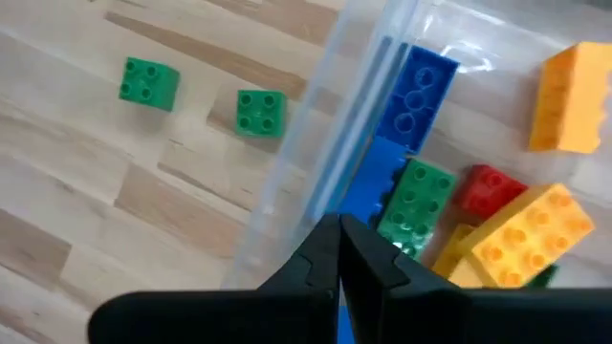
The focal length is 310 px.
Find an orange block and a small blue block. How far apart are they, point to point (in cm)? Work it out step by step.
Orange block: at (575, 87), depth ≈ 18.6 cm
Small blue block: at (427, 73), depth ≈ 19.6 cm
Gap in the image plane ≈ 8.7 cm
Depth gap = 19.6 − 18.6 = 1.0 cm
Straight-line distance = √(gap in the image plane² + depth gap²) = √(8.7² + 1.0²) = 8.8 cm
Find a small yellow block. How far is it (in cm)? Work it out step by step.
Pixel: (534, 229)
Edges: (477, 274), (572, 200)
Span in pixels = √((572 − 477)² + (274 − 200)²) = 120 px
Actual span ≈ 6.9 cm
Depth = focal length × actual span / span in pixels = 310 × 6.9 / 120 = 17.8 cm
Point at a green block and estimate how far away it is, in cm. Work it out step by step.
Pixel: (149, 84)
Edges: (144, 104), (154, 62)
Span in pixels = √((154 − 144)² + (104 − 62)²) = 43 px
Actual span ≈ 3.1 cm
Depth = focal length × actual span / span in pixels = 310 × 3.1 / 43 = 22.3 cm
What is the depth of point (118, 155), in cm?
24.8
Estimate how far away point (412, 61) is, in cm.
19.8
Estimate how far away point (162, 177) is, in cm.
24.5
